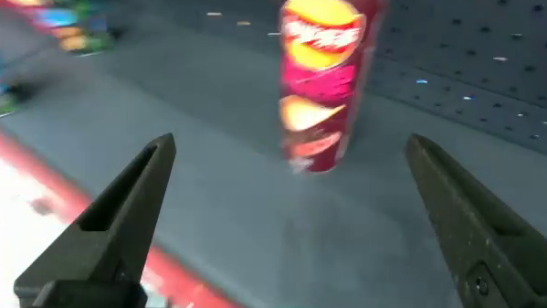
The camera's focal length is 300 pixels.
Compare the depth of the surface at (494, 119) and the maroon can at (326, 81); which is closer to the camera?
a. the maroon can at (326, 81)
b. the surface at (494, 119)

a.

If you stretched a string from the surface at (265, 73) straight to the maroon can at (326, 81), how long would it be?
a. 14.3 centimetres
b. 22.0 centimetres

b.

Say the depth of the surface at (273, 126).
a. 52.9 centimetres
b. 36.5 centimetres

b.

Nearer to camera: the surface at (152, 156), or the surface at (542, 141)?
a. the surface at (542, 141)
b. the surface at (152, 156)

b.

Compute the depth of the surface at (331, 47) in camera coordinates.
a. 18.8 centimetres
b. 12.1 centimetres
c. 7.8 centimetres

a.

From the camera's point of view, which is nearer: the surface at (265, 73) or the surface at (24, 34)?
a. the surface at (265, 73)
b. the surface at (24, 34)

a.

Give an estimate of the distance between the surface at (542, 141) and the surface at (331, 47).
a. 28.6 centimetres
b. 45.4 centimetres
c. 18.0 centimetres

a.

